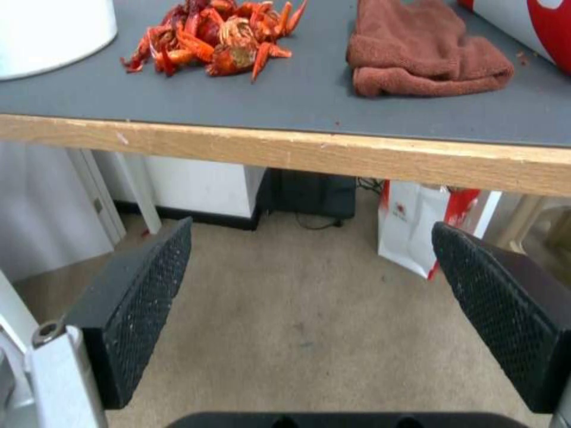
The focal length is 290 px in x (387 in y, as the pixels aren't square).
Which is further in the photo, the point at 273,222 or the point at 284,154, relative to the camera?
the point at 273,222

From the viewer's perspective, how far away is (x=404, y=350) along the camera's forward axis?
82.6 cm

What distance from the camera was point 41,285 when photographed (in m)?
1.083

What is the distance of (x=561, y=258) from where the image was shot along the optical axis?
3.255 ft

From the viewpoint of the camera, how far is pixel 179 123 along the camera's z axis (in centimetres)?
23.7

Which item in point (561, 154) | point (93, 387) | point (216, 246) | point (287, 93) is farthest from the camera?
point (216, 246)

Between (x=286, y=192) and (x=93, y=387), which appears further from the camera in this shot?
(x=286, y=192)

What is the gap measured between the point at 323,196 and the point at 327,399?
581mm

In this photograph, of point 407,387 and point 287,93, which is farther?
point 407,387

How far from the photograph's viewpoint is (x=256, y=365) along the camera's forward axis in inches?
33.33

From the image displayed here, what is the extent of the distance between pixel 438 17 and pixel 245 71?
214 millimetres

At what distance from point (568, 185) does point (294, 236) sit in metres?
0.938

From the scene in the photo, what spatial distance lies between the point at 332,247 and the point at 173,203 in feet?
2.165

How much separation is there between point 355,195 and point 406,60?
974mm

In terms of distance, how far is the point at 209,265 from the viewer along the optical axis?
107.1 cm

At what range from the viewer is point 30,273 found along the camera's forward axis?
1096mm

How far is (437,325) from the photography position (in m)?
0.854

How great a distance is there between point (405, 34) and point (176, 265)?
0.917ft

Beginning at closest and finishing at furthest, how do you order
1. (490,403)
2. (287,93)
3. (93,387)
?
(93,387) → (287,93) → (490,403)

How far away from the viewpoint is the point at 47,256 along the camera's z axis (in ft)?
3.578

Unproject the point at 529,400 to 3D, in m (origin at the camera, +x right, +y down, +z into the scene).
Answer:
(0.065, 0.037, 0.076)

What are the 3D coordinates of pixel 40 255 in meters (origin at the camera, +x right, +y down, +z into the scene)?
(-0.917, 0.115, 1.078)

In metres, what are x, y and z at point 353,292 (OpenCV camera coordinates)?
(0.221, 0.192, 0.946)
